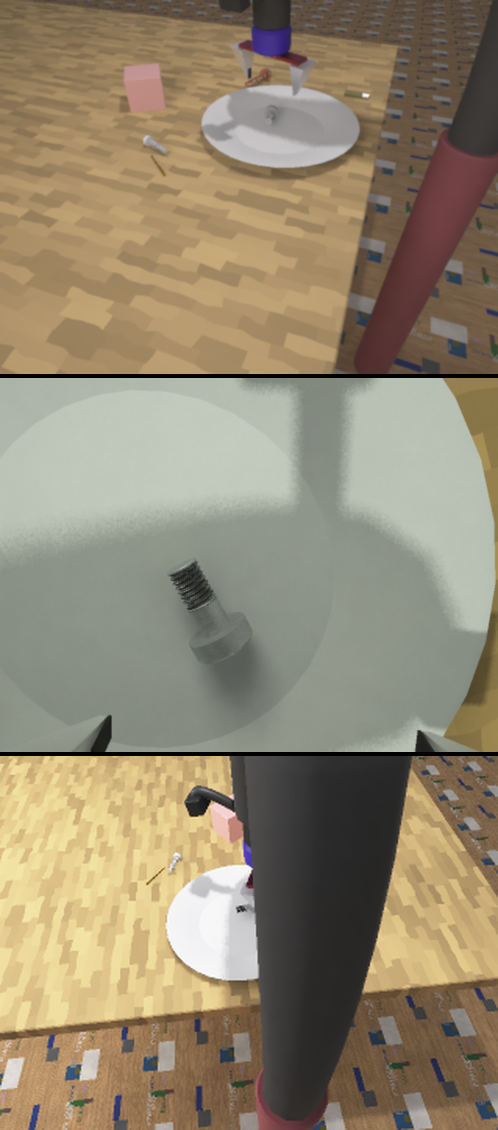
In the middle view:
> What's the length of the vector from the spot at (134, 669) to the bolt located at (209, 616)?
roughly 4.6 cm
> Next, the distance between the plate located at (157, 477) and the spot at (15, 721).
It comes to 11.6 cm.
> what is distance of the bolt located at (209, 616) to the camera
Maybe 17.5 cm.
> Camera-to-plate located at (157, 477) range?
18.0 cm from the camera.
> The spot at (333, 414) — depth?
The camera is 16.8 cm from the spot at (333, 414).
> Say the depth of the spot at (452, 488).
I'd estimate 16.8 cm.
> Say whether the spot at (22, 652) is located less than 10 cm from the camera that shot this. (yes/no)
No.
